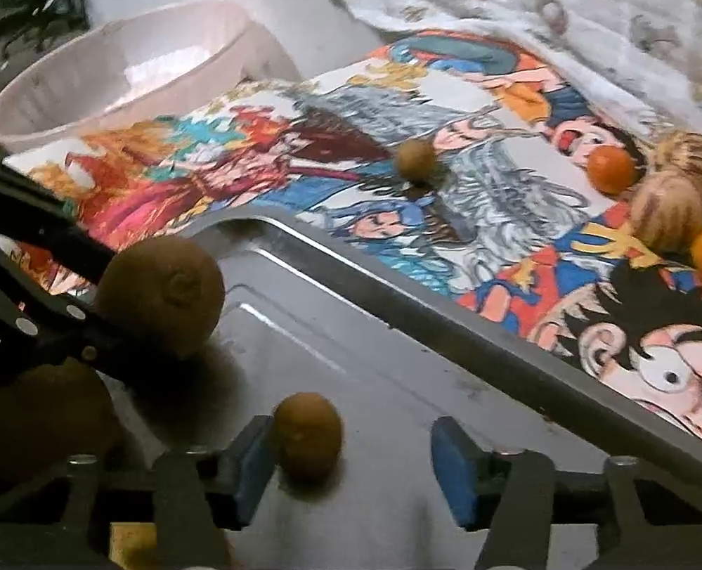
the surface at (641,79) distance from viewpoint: 341 mm
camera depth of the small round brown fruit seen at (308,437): 175 mm
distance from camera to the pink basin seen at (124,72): 1102 mm
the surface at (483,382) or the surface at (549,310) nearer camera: the surface at (483,382)
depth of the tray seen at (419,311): 230 mm
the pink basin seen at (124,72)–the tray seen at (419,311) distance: 1167 mm
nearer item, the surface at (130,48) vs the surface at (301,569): the surface at (301,569)
